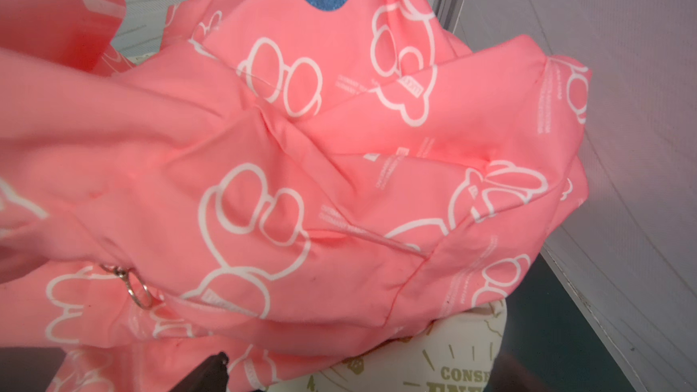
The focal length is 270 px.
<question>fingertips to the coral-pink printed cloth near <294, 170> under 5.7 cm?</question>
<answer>no</answer>
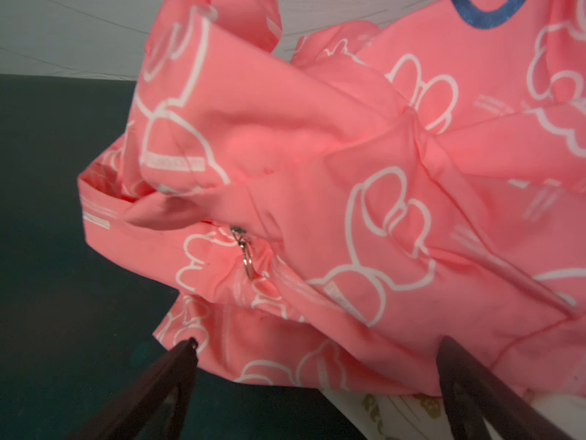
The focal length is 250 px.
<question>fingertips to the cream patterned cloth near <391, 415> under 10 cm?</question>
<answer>yes</answer>
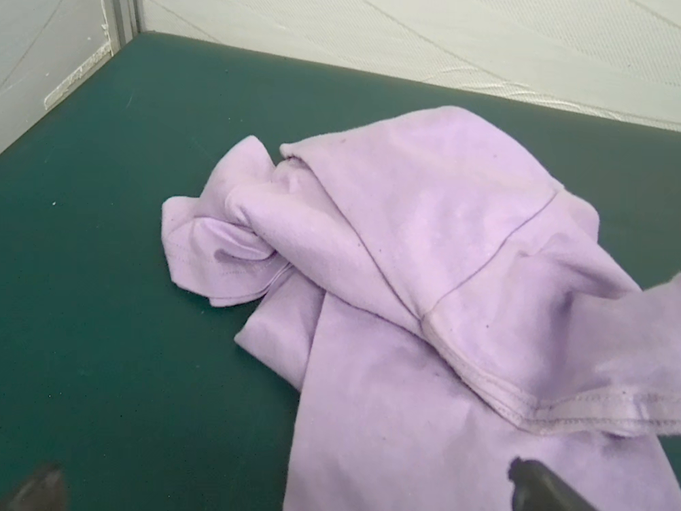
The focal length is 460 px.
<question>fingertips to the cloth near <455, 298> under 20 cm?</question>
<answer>yes</answer>
